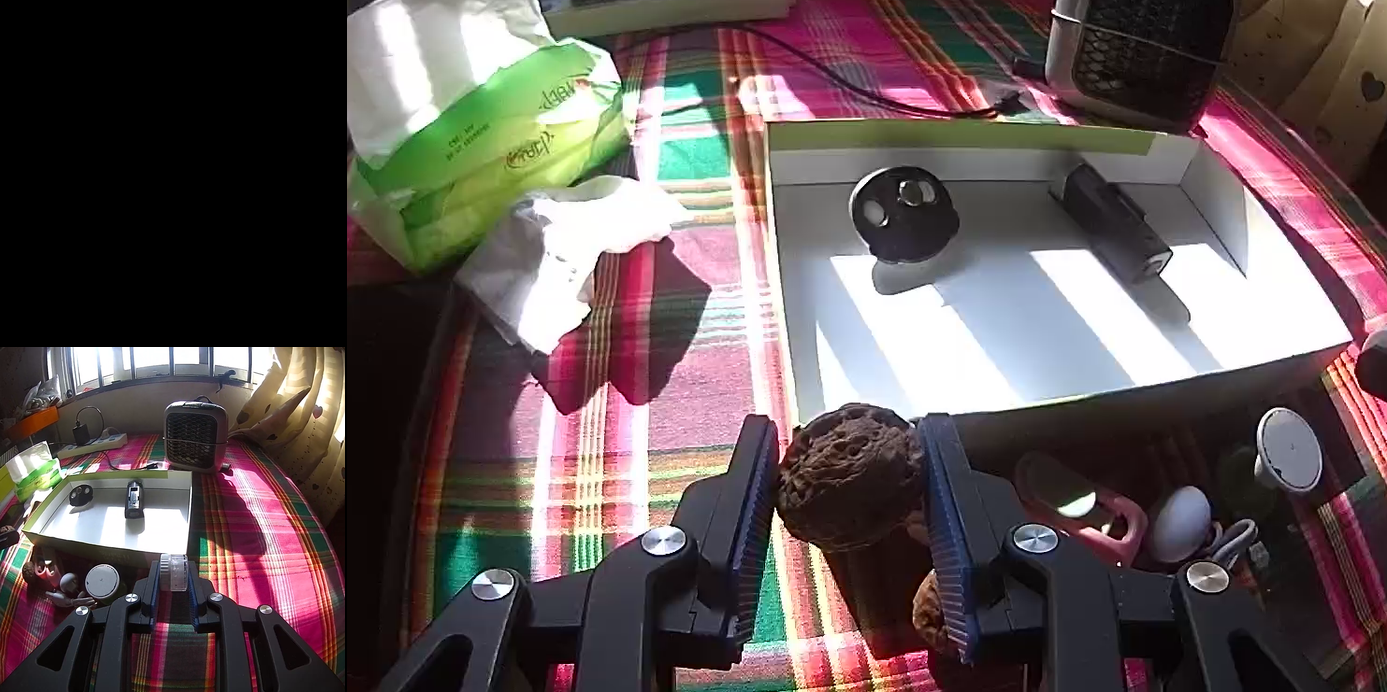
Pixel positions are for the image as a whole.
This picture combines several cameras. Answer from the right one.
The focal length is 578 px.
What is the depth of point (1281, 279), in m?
0.22
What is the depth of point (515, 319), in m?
0.19
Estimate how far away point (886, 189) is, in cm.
23.2
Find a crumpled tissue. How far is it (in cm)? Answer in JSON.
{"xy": [556, 260], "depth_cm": 20.1}
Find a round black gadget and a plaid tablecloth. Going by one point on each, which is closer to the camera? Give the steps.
Round black gadget: at (904, 213), depth: about 23.2 cm
Plaid tablecloth: at (697, 423), depth: about 18.0 cm
Comparison: 18.0 < 23.2
Closer: plaid tablecloth
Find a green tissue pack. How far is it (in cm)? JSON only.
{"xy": [472, 125], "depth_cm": 22.3}
